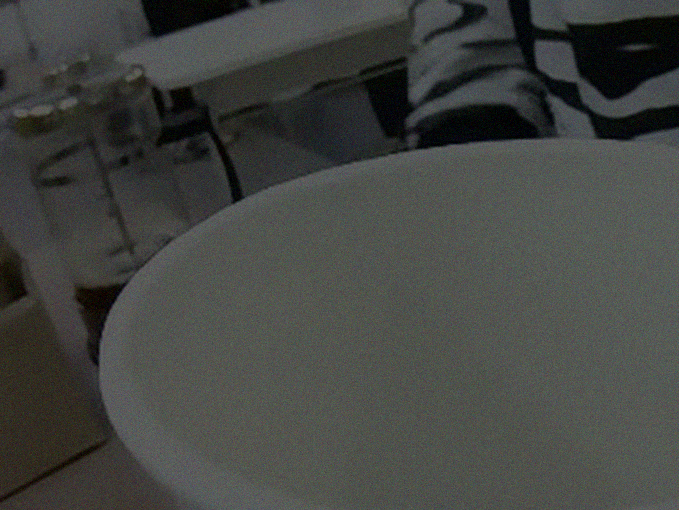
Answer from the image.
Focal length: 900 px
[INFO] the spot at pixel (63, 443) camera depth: 0.5 m
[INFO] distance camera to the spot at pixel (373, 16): 1.6 m
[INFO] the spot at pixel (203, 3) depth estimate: 4.3 m
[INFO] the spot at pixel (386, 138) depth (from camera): 3.8 m
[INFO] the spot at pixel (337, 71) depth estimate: 1.6 m
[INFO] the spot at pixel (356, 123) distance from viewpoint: 3.9 m
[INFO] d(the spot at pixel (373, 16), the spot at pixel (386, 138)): 2.3 m
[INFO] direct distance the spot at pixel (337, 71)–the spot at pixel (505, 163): 1.5 m
